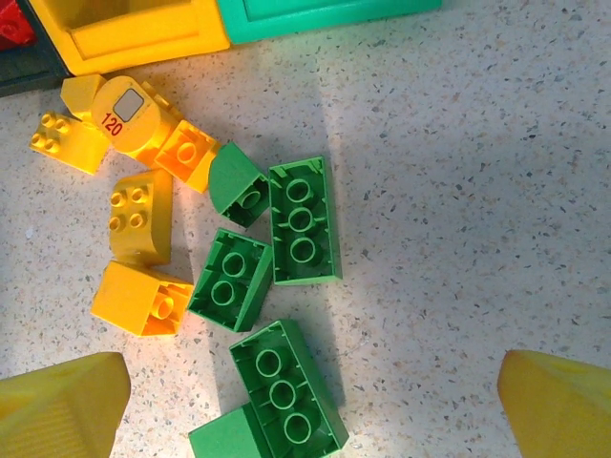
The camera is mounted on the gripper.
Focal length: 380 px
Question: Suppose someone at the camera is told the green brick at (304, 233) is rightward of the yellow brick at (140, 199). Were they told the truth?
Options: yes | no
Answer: yes

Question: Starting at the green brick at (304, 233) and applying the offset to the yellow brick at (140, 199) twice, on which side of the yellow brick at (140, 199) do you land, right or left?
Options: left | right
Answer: left

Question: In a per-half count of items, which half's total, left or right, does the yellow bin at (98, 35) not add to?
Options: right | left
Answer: right

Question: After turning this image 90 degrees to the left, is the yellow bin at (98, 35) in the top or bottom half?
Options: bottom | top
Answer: bottom

